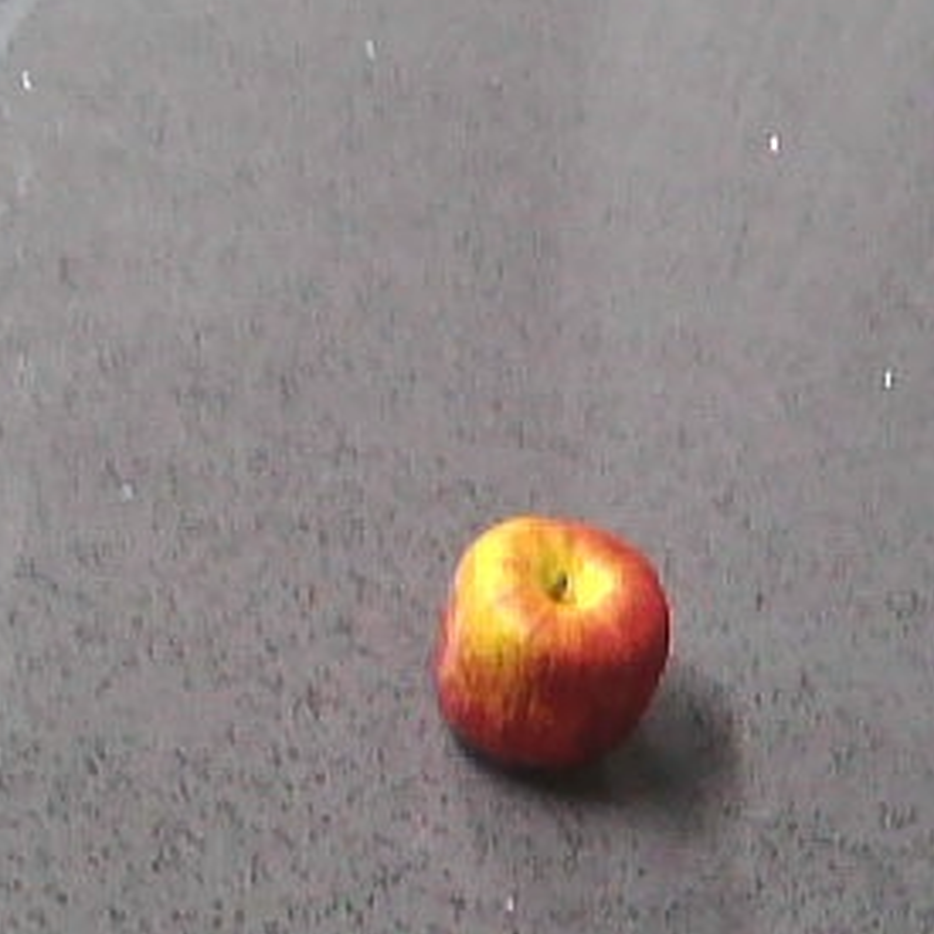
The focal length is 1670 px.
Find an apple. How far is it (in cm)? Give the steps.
Pixel: (551, 663)
Endpoints: (537, 769), (569, 520)
Span in pixels = sqrt((569 - 537)^2 + (769 - 520)^2) = 251 px
True span ≈ 7.6 cm
Distance = focal length * true span / span in pixels = 1670 * 7.6 / 251 = 50.6 cm
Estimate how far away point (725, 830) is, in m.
0.52
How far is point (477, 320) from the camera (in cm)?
71.9
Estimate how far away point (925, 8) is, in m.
1.08
